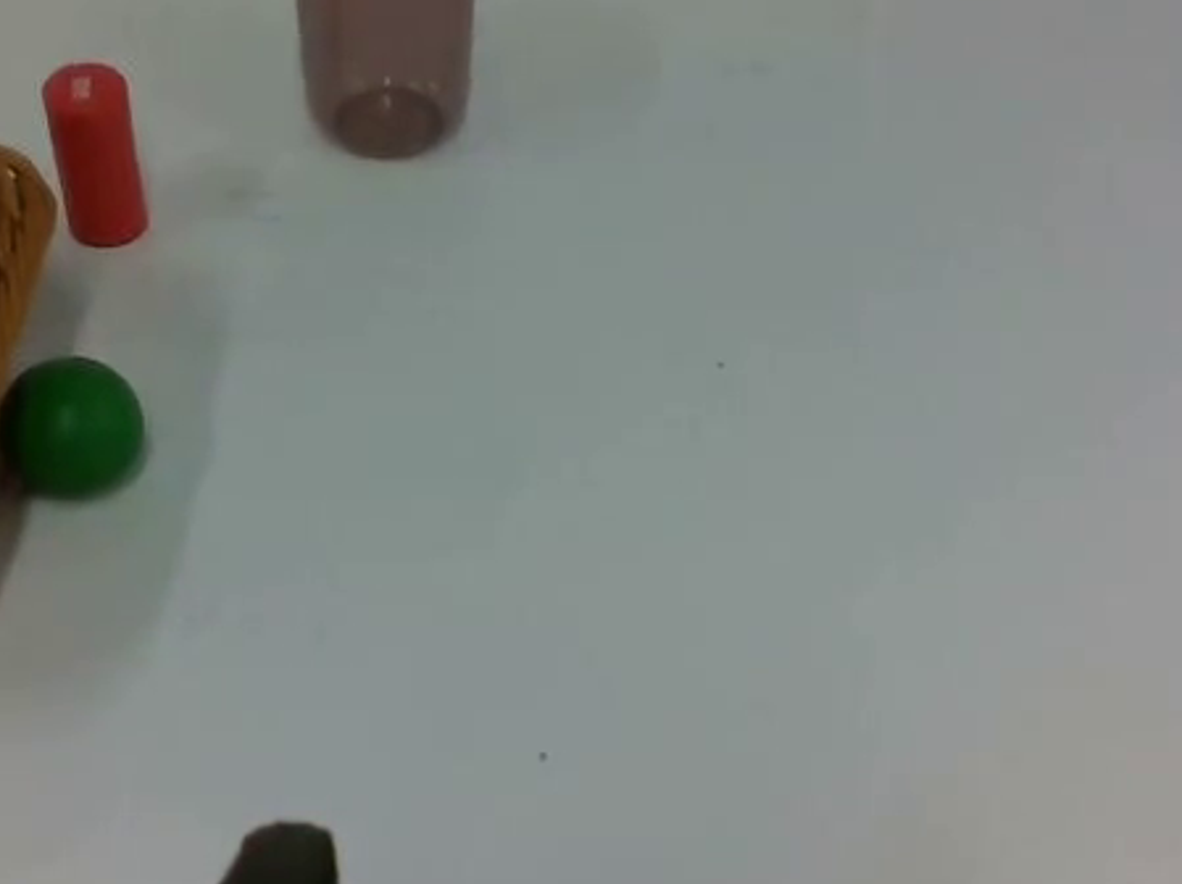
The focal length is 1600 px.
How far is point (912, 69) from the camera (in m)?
0.666
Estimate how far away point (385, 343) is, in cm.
55.8
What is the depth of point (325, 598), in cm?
48.2
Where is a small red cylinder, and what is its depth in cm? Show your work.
Location: (85, 96)
Edge pixels: (81, 65), (109, 245)
Span in pixels = √((109 - 81)² + (245 - 65)²) = 182 px
True span ≈ 6.6 cm
Distance = focal length × true span / span in pixels = 1600 × 6.6 / 182 = 58.0 cm
